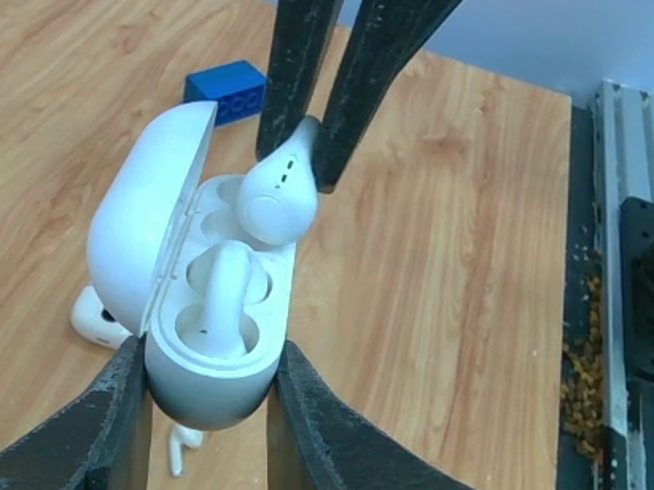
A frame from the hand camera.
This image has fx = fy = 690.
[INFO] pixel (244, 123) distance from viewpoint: 0.601 m
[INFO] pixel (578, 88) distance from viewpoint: 0.817 m
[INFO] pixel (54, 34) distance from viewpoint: 0.631 m
